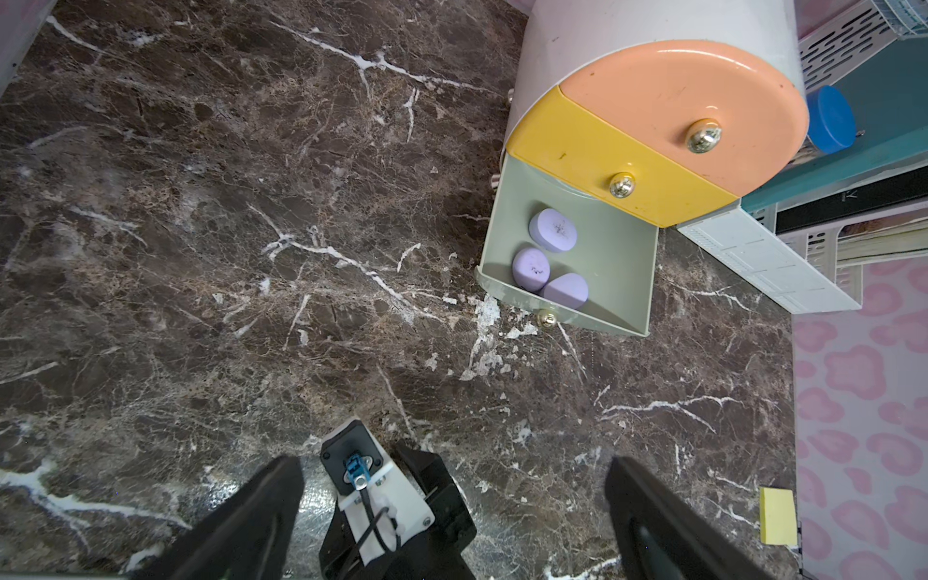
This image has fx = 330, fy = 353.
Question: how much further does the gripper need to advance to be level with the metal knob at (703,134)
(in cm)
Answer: Roughly 20.1 centimetres.

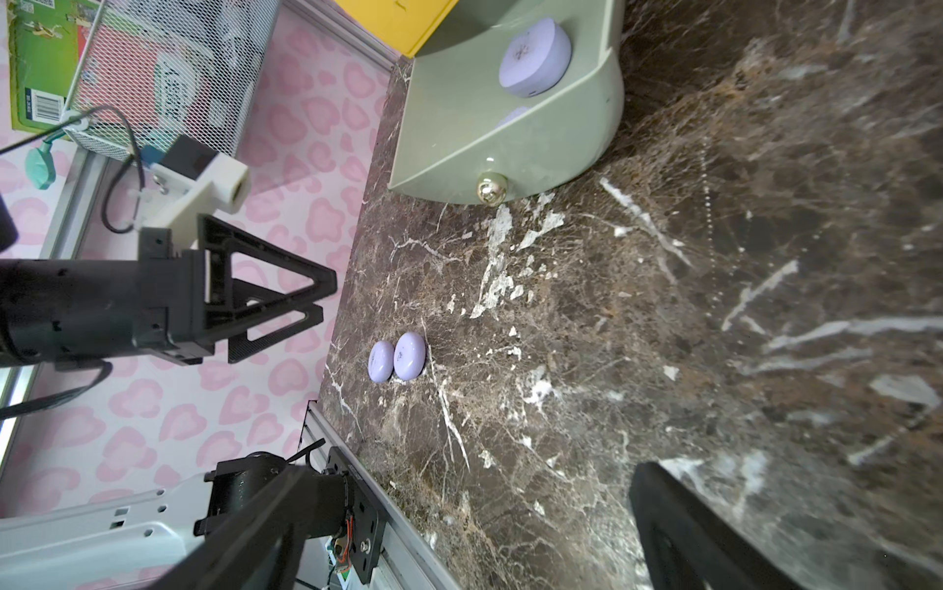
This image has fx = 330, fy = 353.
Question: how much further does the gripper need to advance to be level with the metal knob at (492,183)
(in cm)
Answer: Roughly 17.5 centimetres.

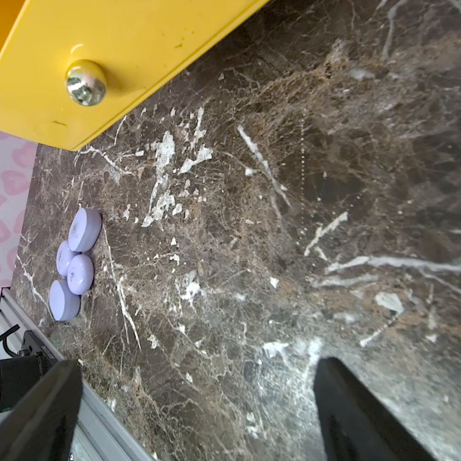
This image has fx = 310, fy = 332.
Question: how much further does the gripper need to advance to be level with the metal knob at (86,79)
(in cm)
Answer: Roughly 11.0 centimetres.

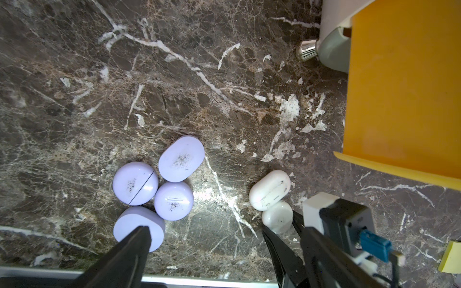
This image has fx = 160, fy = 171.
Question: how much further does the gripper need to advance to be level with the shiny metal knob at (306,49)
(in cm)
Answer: Roughly 17.9 centimetres.

